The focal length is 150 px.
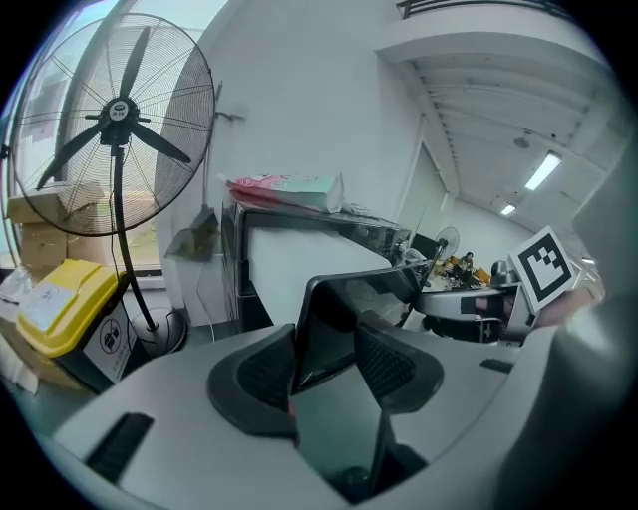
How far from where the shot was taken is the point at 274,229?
0.213 meters

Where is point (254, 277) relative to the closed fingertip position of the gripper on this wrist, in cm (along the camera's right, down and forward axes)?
(-10.3, -1.7, 9.8)

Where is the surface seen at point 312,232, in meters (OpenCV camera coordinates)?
(-0.013, -0.034, 0.250)

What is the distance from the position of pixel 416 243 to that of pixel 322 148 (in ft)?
7.467

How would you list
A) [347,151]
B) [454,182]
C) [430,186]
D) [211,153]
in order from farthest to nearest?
[454,182] > [430,186] > [347,151] > [211,153]

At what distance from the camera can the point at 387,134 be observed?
1.176 meters

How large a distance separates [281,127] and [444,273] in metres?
5.404

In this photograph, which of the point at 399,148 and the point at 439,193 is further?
the point at 439,193

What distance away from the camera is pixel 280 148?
756mm

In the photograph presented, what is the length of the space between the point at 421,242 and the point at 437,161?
5.884 ft

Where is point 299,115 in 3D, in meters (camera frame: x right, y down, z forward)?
(-0.123, -0.821, 0.707)

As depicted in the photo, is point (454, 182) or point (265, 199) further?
point (454, 182)

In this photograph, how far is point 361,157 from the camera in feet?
3.706

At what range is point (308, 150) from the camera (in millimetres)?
856

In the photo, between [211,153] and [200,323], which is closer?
[211,153]

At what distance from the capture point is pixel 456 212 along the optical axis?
4.056m

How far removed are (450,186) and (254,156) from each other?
5236 millimetres

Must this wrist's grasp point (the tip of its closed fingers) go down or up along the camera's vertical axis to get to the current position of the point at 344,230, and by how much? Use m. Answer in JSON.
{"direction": "up", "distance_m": 0.097}

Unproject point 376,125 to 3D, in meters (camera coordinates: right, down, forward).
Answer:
(0.494, -1.130, 1.047)

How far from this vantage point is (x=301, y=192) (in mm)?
243

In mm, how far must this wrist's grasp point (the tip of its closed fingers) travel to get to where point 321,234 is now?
167

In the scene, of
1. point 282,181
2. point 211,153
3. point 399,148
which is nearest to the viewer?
point 282,181

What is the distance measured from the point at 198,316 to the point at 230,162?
885 millimetres

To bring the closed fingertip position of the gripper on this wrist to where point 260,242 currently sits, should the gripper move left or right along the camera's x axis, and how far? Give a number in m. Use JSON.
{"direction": "left", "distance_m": 0.086}

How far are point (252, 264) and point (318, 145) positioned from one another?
0.989m

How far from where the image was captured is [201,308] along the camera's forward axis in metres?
0.708

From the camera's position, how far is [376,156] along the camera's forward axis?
4.023 ft
